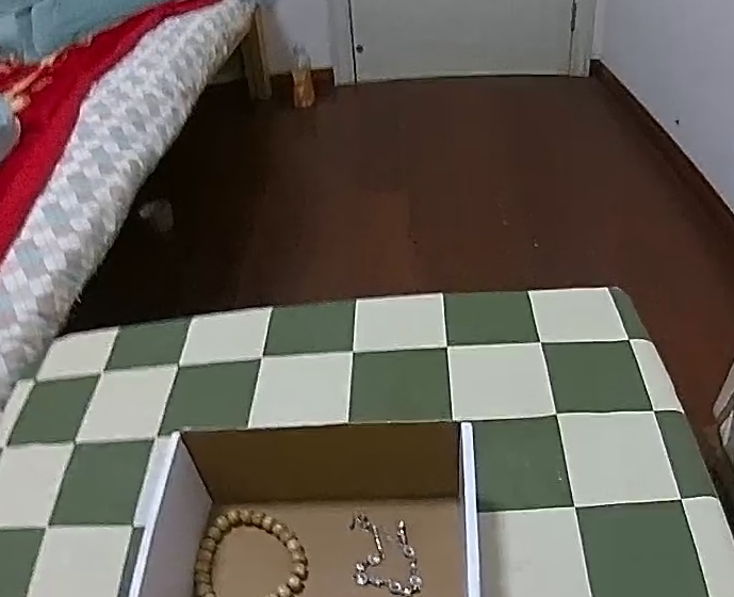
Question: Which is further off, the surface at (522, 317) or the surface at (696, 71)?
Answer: surface at (696, 71)

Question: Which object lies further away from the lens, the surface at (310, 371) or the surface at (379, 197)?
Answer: surface at (379, 197)

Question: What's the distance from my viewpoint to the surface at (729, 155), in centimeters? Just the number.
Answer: 135

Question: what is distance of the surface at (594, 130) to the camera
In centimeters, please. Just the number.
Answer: 194

